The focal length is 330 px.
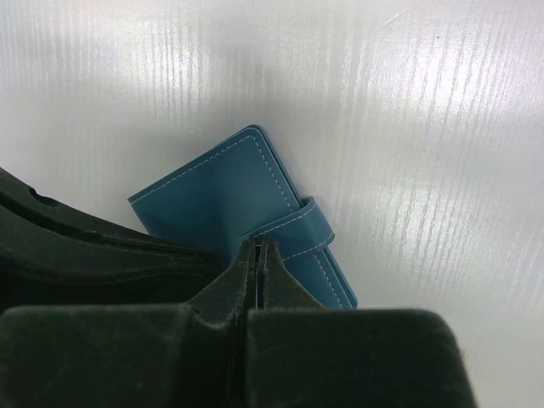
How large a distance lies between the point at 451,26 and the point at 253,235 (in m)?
0.119

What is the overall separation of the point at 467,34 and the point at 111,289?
0.161 meters

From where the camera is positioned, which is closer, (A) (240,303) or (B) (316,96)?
(A) (240,303)

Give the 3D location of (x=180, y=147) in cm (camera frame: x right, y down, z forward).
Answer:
(-4.7, -2.9, 16.6)

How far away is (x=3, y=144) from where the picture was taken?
0.185 metres

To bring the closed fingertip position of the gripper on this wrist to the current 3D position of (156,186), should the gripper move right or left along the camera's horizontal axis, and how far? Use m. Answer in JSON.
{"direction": "left", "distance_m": 0.049}

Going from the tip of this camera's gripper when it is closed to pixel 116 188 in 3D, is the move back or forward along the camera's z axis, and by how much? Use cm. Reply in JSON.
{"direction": "forward", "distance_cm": 2.9}

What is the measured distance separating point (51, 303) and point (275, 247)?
79mm

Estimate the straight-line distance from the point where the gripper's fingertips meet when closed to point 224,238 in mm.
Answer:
19

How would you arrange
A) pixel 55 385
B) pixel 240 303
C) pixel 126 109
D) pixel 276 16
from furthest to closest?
1. pixel 126 109
2. pixel 276 16
3. pixel 240 303
4. pixel 55 385

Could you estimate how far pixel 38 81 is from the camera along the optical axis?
171 mm

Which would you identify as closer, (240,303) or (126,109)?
(240,303)

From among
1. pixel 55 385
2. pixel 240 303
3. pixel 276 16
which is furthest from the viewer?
pixel 276 16

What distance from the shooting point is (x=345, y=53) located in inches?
5.57

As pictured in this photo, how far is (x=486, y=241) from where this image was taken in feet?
0.491

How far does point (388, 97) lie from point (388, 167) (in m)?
0.030

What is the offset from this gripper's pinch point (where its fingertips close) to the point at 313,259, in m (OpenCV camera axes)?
(0.024, 0.005, 0.002)

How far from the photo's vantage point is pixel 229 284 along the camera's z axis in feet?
0.319

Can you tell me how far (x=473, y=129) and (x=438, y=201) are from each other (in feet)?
0.109

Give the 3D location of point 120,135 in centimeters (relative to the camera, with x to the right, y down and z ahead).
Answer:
(-7.9, -3.6, 17.0)

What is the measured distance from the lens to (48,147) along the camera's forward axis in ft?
0.590

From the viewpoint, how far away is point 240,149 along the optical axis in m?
0.145

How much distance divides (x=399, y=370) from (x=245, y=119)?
14.0cm

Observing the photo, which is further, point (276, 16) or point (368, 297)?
point (368, 297)

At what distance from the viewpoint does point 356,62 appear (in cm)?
14.1

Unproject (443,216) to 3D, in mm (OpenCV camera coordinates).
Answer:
(77, 5, 150)

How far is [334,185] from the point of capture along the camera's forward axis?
0.156 metres
